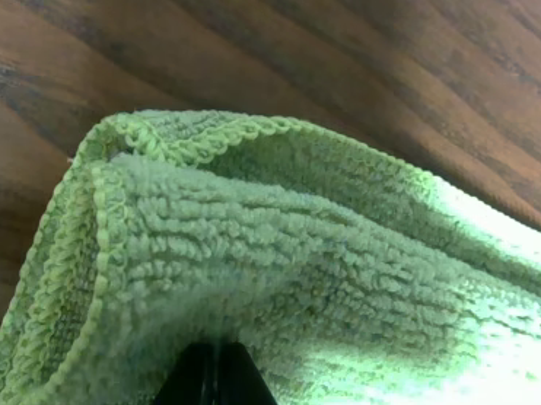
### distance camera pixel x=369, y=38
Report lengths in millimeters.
About 108 mm

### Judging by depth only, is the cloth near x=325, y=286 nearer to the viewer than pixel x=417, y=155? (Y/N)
Y

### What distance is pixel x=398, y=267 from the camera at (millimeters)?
About 104 mm

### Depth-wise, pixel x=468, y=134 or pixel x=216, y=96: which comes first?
Pixel x=216, y=96

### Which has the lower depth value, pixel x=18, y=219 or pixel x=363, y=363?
Pixel x=18, y=219

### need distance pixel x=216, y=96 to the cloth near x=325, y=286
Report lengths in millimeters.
About 42 mm

